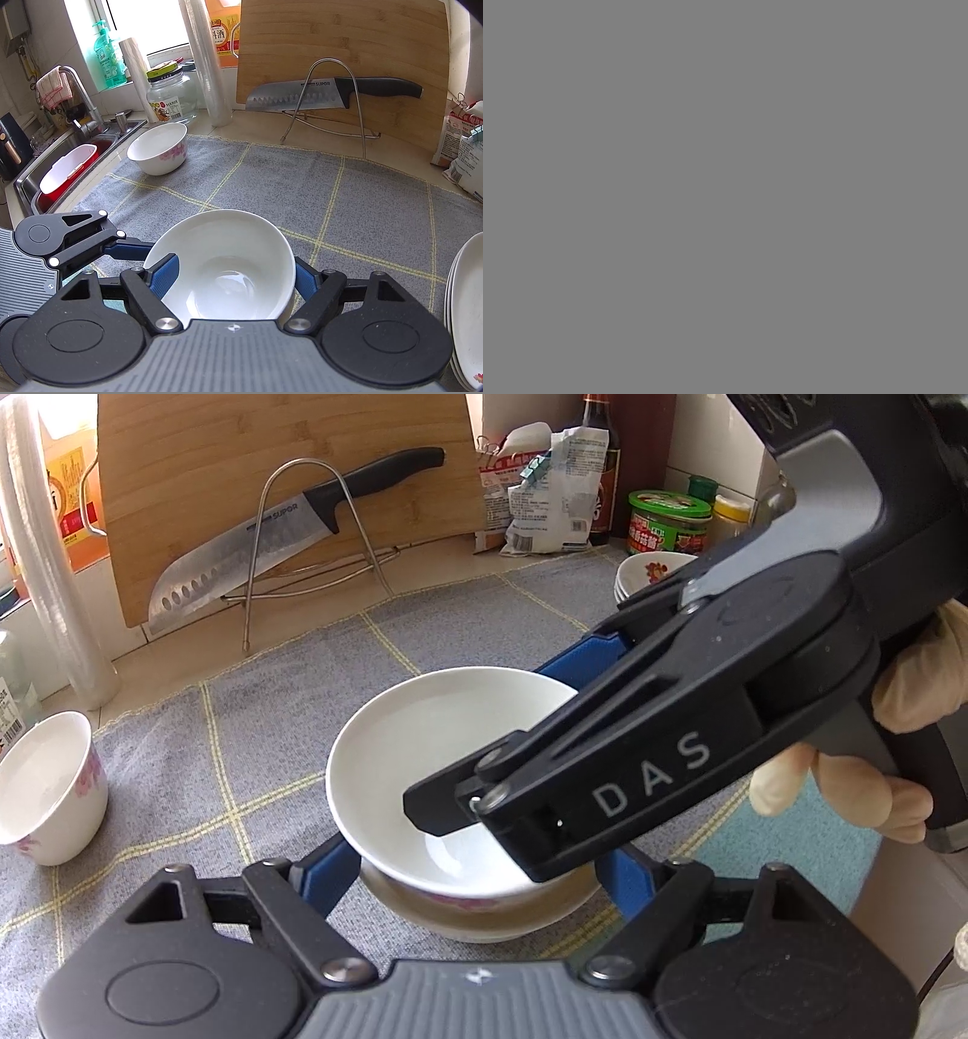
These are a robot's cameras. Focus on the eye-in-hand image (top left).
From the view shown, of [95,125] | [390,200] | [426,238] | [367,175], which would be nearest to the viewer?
[426,238]

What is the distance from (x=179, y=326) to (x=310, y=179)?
27.7 centimetres

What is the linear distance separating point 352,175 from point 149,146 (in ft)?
1.128

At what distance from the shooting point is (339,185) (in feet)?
0.904

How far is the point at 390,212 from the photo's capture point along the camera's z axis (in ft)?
0.758

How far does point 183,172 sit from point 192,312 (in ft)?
0.802

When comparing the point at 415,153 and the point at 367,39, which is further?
the point at 415,153

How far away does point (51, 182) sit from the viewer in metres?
0.502

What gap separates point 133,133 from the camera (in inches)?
20.88

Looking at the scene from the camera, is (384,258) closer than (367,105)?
Yes

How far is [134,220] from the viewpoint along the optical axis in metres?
0.303

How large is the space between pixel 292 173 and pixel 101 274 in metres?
0.297

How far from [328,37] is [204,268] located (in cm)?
34.5

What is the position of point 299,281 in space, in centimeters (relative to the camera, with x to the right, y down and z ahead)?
(3.5, 4.0, 11.3)

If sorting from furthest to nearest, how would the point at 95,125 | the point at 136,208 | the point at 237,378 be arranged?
the point at 95,125 → the point at 136,208 → the point at 237,378

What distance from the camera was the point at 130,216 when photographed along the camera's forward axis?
31.1 cm

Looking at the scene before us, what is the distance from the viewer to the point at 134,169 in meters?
0.400

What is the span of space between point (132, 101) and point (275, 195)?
627 millimetres

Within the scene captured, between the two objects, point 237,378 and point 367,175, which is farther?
point 367,175

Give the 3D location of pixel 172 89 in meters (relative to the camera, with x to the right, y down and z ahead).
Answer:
(-0.131, -0.249, 0.417)

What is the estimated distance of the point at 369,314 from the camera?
54mm

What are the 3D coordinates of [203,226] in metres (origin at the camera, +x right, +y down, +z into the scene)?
(-0.023, 0.014, 0.163)

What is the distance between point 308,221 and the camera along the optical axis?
250 millimetres
